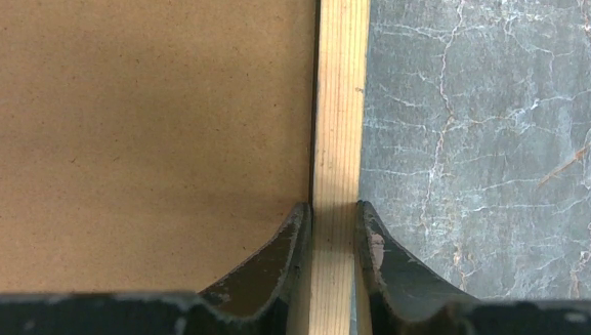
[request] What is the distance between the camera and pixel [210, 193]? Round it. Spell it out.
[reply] fifteen centimetres
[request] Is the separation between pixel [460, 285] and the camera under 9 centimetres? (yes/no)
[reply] no
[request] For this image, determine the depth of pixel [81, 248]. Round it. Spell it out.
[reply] sixteen centimetres
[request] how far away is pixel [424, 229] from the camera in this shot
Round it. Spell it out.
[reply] sixteen centimetres
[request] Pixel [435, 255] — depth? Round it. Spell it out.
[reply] sixteen centimetres
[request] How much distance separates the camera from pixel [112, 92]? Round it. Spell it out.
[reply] fifteen centimetres
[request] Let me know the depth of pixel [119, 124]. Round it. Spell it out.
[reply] fifteen centimetres
